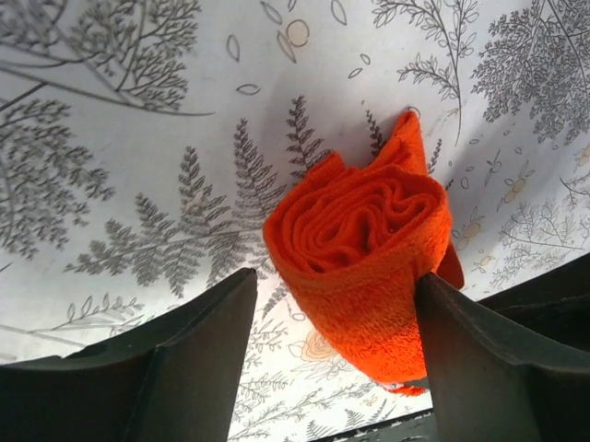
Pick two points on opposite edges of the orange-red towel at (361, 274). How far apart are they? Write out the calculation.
Real size: about 5.8 cm
Edge pixels: (301, 308), (451, 225)
Apparent size = sqrt((451 - 301)^2 + (308 - 225)^2) = 171 px
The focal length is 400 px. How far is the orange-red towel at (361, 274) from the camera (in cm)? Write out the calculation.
Distance from the camera = focal length * real size / apparent size = 400 * 5.8 / 171 = 13.6 cm
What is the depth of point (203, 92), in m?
0.110
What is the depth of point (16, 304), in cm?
11.9
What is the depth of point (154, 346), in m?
0.075
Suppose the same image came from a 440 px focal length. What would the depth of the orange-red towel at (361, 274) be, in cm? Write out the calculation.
Distance from the camera = focal length * real size / apparent size = 440 * 5.8 / 171 = 14.9 cm
